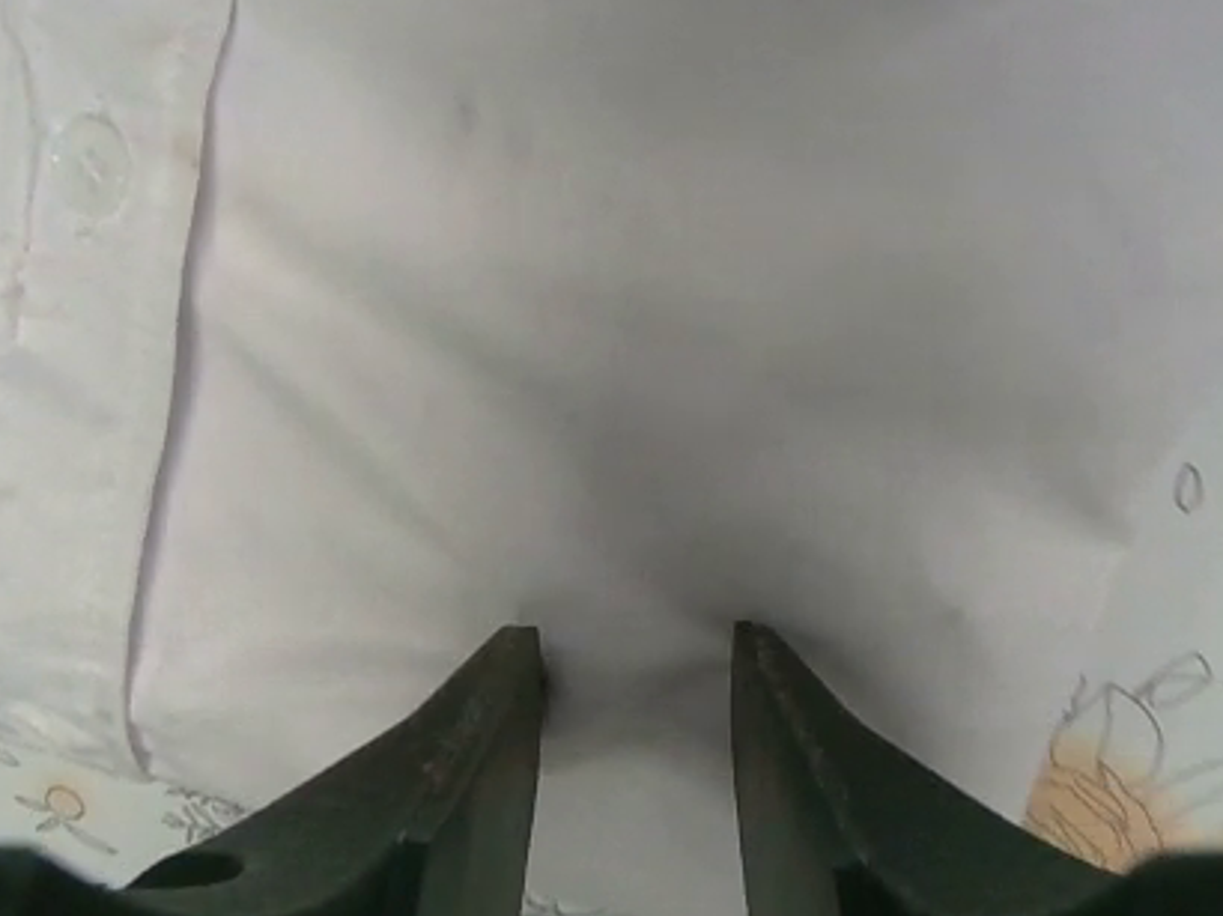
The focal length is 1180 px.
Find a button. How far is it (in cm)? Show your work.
Location: (90, 159)
Edges: (78, 116), (106, 217)
Size in the image = √((106 - 78)² + (217 - 116)²) = 105 px
Actual size ≈ 1.3 cm
Distance = focal length × actual size / size in the image = 1180 × 1.3 / 105 = 14.6 cm
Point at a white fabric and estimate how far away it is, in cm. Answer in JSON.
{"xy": [741, 189], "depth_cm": 14.1}
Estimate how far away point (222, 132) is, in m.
0.146
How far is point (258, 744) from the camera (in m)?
0.184
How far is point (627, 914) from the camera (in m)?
0.206
